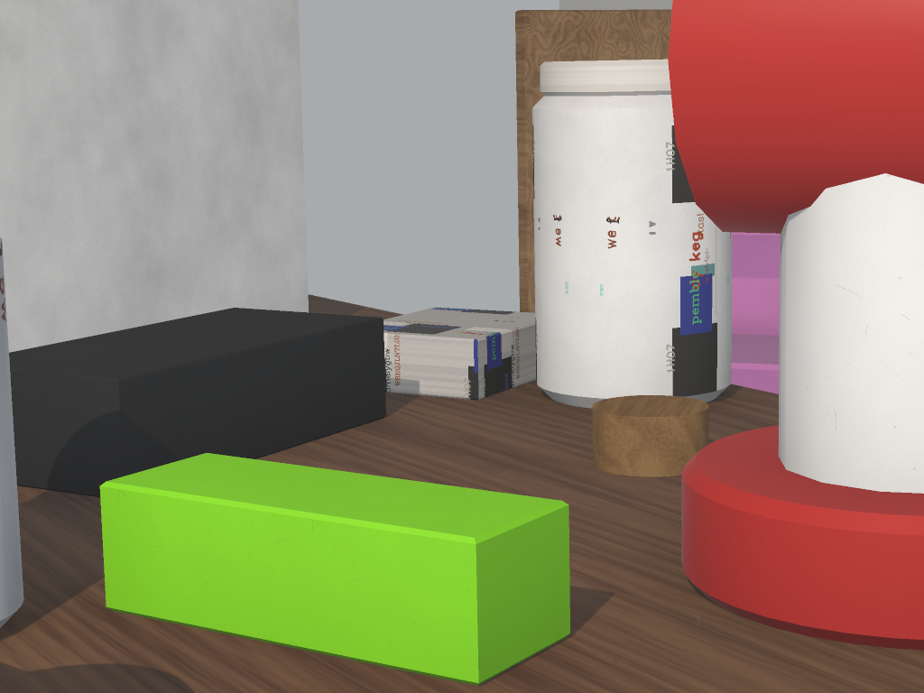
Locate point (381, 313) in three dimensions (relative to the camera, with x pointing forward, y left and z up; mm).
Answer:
(1093, 49, 20)

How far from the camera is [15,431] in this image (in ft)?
2.141

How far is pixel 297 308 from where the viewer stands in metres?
0.984

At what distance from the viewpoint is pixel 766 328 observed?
2.767 m

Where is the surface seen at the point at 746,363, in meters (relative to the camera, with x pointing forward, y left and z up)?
(2.519, -0.400, -0.023)

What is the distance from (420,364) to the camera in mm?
817

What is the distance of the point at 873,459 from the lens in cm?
47.7

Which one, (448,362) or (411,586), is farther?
(448,362)

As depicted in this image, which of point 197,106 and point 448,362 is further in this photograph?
point 197,106

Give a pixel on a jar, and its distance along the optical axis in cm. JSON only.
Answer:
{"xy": [623, 243], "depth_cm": 75.8}

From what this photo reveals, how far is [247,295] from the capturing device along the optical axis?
3.067 ft

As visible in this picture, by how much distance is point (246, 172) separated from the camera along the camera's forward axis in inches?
36.55

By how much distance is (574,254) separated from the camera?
30.26 inches

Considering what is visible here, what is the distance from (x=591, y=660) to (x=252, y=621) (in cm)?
9.0

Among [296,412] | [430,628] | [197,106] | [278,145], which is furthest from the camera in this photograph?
[278,145]

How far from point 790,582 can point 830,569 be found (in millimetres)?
13

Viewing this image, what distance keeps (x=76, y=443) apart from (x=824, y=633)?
29.2cm

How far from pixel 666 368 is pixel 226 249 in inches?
10.26
